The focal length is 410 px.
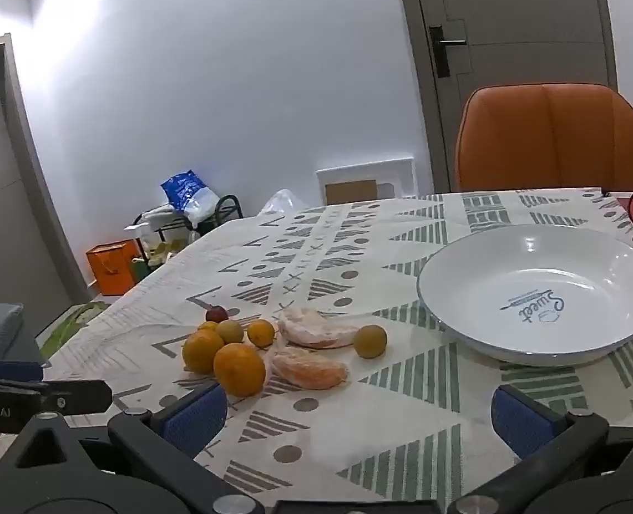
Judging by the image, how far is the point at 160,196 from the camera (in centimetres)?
233.1

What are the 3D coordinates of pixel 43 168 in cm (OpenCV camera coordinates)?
(-189.3, -63.9, 236.3)

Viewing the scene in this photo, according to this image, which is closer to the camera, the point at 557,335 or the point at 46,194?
the point at 557,335

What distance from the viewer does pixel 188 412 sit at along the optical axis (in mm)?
108

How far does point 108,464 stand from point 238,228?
2.198 ft

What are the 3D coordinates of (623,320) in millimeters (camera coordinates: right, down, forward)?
(231, 45, 248)

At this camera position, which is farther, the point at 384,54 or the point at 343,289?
the point at 384,54

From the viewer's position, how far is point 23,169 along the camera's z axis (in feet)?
7.531

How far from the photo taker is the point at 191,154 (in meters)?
2.155

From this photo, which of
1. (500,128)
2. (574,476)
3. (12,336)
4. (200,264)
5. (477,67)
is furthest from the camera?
(477,67)

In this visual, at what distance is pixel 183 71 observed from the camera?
1955 mm

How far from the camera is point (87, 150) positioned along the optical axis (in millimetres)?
2362

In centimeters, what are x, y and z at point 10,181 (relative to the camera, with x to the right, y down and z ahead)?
(-210.2, -55.1, 222.4)

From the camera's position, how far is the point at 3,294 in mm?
2116

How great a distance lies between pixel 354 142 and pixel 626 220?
1558 mm

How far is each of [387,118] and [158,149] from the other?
4.252 feet

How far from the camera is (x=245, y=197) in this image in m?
2.162

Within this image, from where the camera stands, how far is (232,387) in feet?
1.002

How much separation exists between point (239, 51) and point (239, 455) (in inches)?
77.84

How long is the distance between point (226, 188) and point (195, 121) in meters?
0.407

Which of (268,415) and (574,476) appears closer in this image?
(574,476)

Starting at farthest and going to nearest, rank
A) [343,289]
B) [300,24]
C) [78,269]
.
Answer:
[78,269], [300,24], [343,289]

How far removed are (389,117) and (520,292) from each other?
61.95 inches
